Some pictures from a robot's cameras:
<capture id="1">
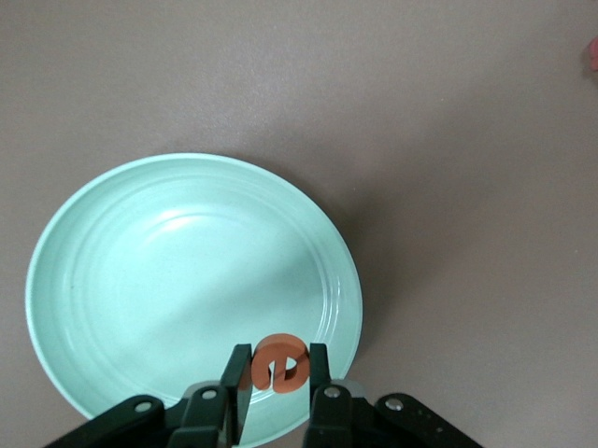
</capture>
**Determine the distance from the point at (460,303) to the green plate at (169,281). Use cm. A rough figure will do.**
My estimate is 20 centimeters.

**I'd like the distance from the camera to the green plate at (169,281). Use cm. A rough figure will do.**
Approximately 23 centimeters.

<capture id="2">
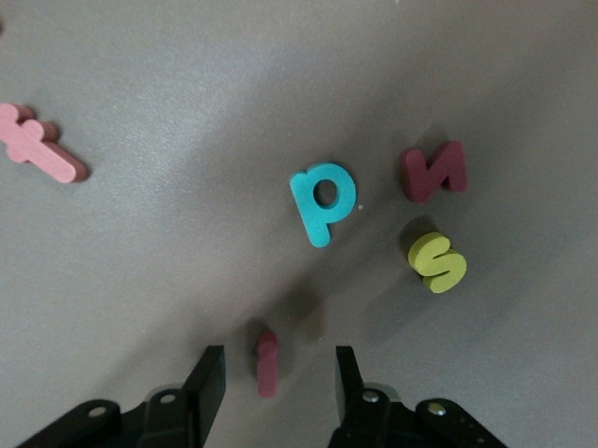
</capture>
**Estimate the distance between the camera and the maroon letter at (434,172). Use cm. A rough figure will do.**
Its depth is about 15 centimeters.

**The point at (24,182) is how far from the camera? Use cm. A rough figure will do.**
About 14 centimeters from the camera.

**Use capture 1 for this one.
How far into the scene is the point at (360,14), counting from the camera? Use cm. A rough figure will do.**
That's 21 centimeters.

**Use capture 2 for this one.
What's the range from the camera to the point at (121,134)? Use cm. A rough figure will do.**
Estimated at 14 centimeters.

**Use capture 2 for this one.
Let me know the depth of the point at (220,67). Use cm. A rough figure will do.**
I'd say 14 centimeters.

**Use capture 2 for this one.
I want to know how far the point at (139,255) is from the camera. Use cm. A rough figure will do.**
15 centimeters, roughly.

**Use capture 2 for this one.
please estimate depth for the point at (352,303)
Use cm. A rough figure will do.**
Roughly 16 centimeters from the viewpoint.

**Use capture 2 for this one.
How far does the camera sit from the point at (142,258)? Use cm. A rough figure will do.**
Roughly 15 centimeters from the viewpoint.

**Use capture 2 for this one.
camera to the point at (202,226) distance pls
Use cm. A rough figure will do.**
15 centimeters or so.

